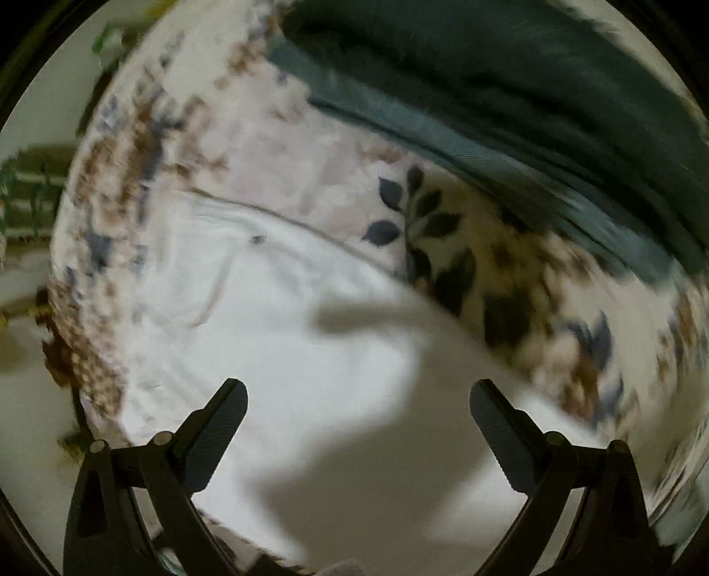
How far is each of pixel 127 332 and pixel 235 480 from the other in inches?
8.00

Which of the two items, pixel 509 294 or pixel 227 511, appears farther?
pixel 227 511

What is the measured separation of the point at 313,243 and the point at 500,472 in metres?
0.23

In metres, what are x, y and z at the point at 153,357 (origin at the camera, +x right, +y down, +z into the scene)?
(-0.211, 0.060, 0.215)

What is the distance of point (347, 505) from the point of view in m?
0.19

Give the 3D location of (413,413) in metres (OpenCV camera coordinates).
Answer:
(0.038, 0.079, 0.174)

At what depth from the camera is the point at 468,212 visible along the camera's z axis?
15.3 cm

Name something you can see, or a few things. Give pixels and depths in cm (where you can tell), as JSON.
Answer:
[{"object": "floral bedspread", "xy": [487, 247], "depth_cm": 15.4}, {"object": "dark green blanket", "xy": [509, 79]}]

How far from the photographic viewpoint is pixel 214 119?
0.17 m

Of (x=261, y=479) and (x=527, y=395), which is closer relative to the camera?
(x=527, y=395)

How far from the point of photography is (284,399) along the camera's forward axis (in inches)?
7.43

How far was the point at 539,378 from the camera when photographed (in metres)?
0.16

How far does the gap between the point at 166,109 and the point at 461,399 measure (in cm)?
39.6

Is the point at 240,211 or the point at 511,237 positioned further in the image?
the point at 240,211

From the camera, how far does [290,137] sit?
165mm

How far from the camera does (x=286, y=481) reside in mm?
202

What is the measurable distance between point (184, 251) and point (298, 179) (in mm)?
116

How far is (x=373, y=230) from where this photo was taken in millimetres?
165
